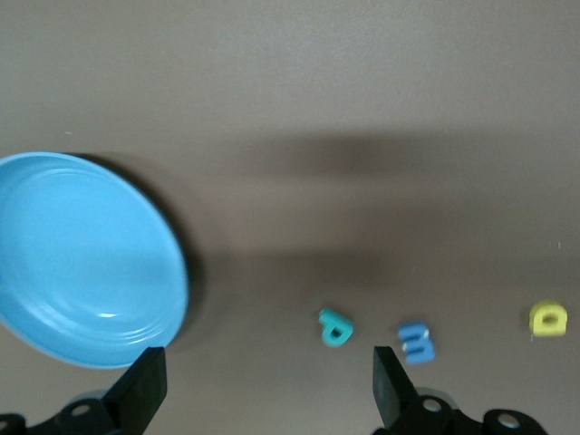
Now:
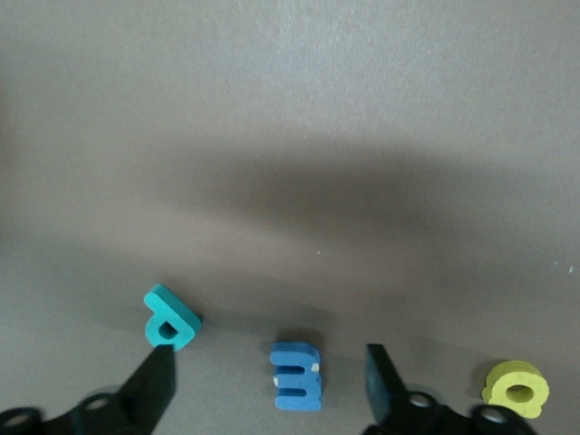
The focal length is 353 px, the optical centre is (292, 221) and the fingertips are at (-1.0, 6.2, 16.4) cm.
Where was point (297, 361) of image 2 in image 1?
[414, 332]
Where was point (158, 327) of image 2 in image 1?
[329, 333]
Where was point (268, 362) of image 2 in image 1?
[397, 338]
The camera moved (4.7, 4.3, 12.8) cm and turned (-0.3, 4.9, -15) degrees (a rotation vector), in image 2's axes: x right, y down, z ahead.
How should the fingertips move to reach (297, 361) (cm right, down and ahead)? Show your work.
Match in image 1: (414, 332)
Lens distortion: small
Corrected for the turn = (414, 332) rotated by (0.3, -4.9, 15) degrees = (350, 351)
Parallax in x = 350 − 297 = 53 px
Pixels from centre = 350 − 292 = 58 px
Depth = (focal length × move right − pixels from centre × move ahead) / parallax = (353 × 4.7 − 58 × 12.8) / 53 = (1659.1 − 742.4) / 53 = 916.7 / 53 = 17.3 cm
Right of the camera = (x − centre x) × depth / focal length = (297 − 292) × 17.3 / 353 = 0.2 cm
Down from the camera = (y − centre y) × depth / focal length = (361 − 221) × 17.3 / 353 = 6.9 cm
From the fingertips = (right, down, depth) − fingertips = (0.2, 6.9, 17.3) − (-1.0, 6.2, 16.4) = (1.2, 0.7, 0.9) cm
Between the fingers? maybe
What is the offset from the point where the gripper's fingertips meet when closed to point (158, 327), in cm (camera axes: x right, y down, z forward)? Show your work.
Match in image 1: (329, 333)
Lens distortion: small
Corrected for the turn = (329, 333) rotated by (0.3, -4.9, 15) degrees = (269, 333)
Parallax in x = 269 − 158 = 111 px
Pixels from centre = 269 − 292 = -23 px
Depth = (focal length × move right − pixels from centre × move ahead) / parallax = (353 × 4.7 − (-23) × 12.8) / 111 = (1659.1 − (-294.4)) / 111 = 1953.5 / 111 = 17.6 cm
Right of the camera = (x − centre x) × depth / focal length = (158 − 292) × 17.6 / 353 = -6.7 cm
Down from the camera = (y − centre y) × depth / focal length = (327 − 221) × 17.6 / 353 = 5.3 cm
From the fingertips = (right, down, depth) − fingertips = (-6.7, 5.3, 17.6) − (-1.0, 6.2, 16.4) = (-5.7, -0.9, 1.2) cm
Between the fingers? no
